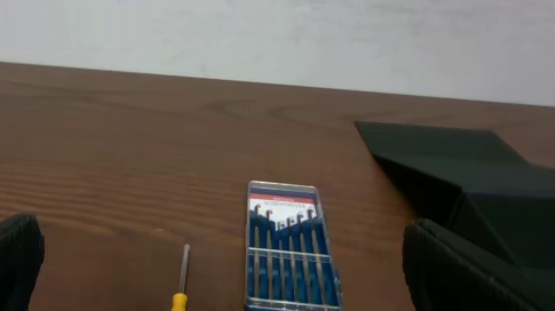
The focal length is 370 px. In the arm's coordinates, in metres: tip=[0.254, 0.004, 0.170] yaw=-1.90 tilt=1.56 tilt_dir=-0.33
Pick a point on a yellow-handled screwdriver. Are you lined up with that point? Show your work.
Yellow-handled screwdriver: at (182, 281)
Going straight down, the gripper lands: below the image
Gap right in the image ~ -0.020 m
Gap up in the image ~ 0.124 m
Image right, in the arm's axes = (cos(yaw), sin(yaw)) = (cos(-1.90), sin(-1.90)) = (-0.323, -0.946)
Image up, in the arm's axes = (-sin(yaw), cos(yaw)) = (0.946, -0.323)
Move = gap right * image right + gap up * image up = -0.020 * (-0.323, -0.946) + 0.124 * (0.946, -0.323) = (0.124, -0.021) m
Goal = tip + move = (0.254, 0.004) + (0.124, -0.021) = (0.378, -0.017) m
Length of the move = sqrt(0.124**2 + (-0.021)**2) = 0.126 m
Lined up (within 0.02 m)? 0.126 >= 0.02, so no
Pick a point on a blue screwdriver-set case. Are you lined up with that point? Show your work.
Blue screwdriver-set case: at (292, 276)
Going straight down, the gripper lands: below the image
Gap right in the image ~ 0.063 m
Gap up in the image ~ 0.123 m
Image right, in the arm's axes = (cos(yaw), sin(yaw)) = (cos(-1.90), sin(-1.90)) = (-0.323, -0.946)
Image up, in the arm's axes = (-sin(yaw), cos(yaw)) = (0.946, -0.323)
Move = gap right * image right + gap up * image up = 0.063 * (-0.323, -0.946) + 0.123 * (0.946, -0.323) = (0.096, -0.099) m
Goal = tip + move = (0.254, 0.004) + (0.096, -0.099) = (0.350, -0.095) m
Length of the move = sqrt(0.096**2 + (-0.099)**2) = 0.138 m
Lined up (within 0.02 m)? 0.138 >= 0.02, so no
